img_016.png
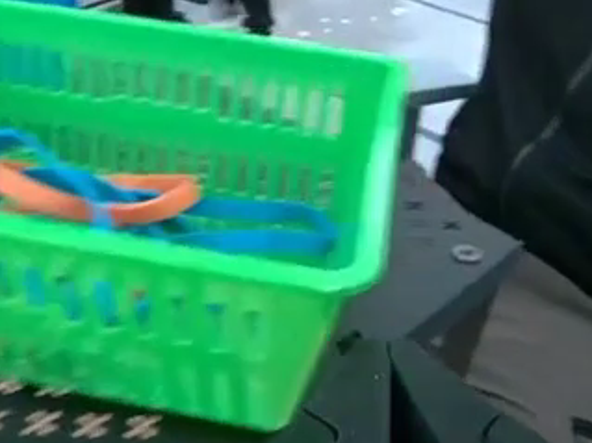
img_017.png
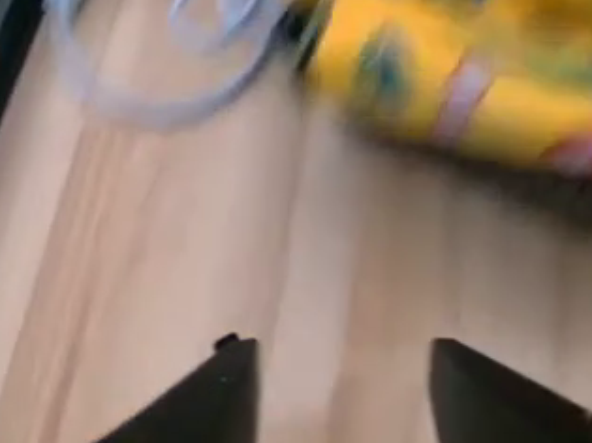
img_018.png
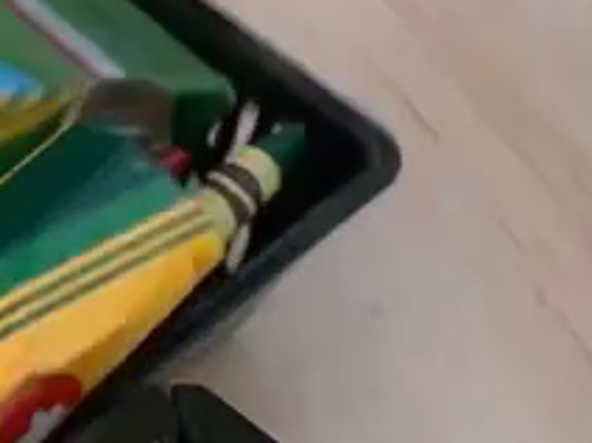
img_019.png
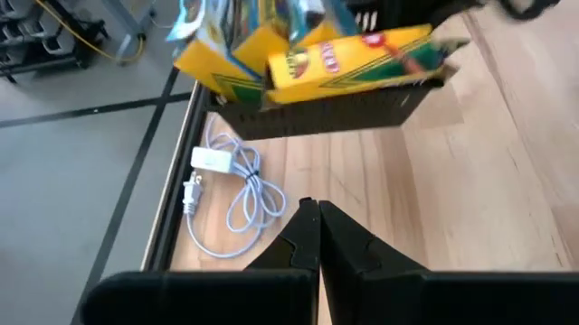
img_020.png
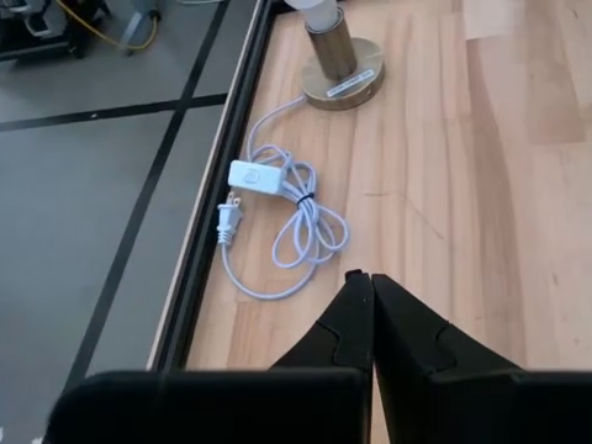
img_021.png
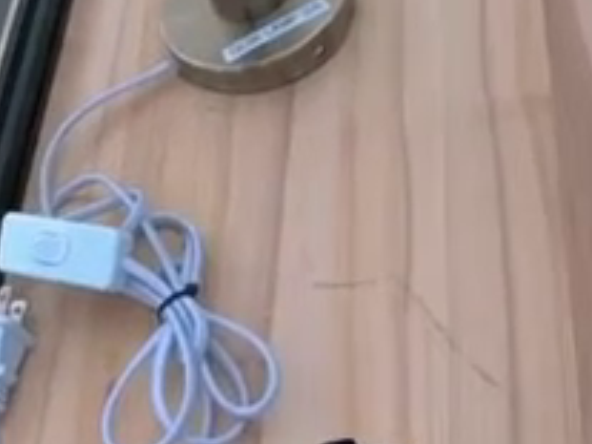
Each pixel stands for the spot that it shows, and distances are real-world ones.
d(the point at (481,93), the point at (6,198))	8.7 in
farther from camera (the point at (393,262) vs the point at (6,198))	the point at (6,198)
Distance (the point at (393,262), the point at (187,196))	4.1 in
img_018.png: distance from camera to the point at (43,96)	4.5 in
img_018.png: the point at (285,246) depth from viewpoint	5.1 in
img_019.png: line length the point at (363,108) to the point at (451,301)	6.9 in
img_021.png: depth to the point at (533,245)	14.3 in
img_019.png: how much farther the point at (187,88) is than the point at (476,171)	62.6 in
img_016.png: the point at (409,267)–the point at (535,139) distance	19.8 in
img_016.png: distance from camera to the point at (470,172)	28.1 in
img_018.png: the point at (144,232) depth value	4.2 in
